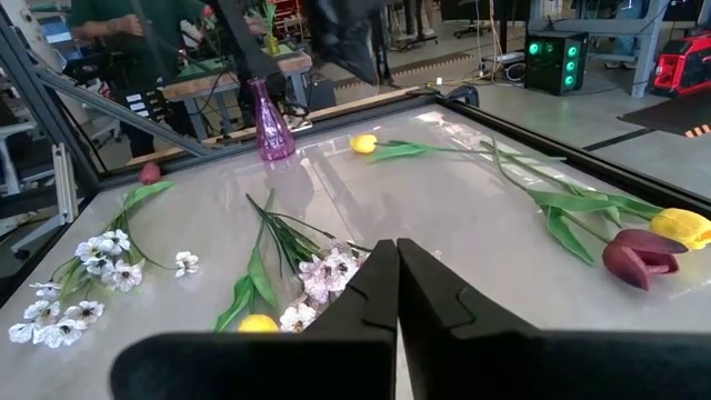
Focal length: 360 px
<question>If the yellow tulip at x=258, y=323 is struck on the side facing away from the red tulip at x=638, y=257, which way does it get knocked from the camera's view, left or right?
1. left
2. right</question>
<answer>2. right</answer>
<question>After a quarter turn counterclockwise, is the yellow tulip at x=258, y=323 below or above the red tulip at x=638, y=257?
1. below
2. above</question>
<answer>1. below</answer>
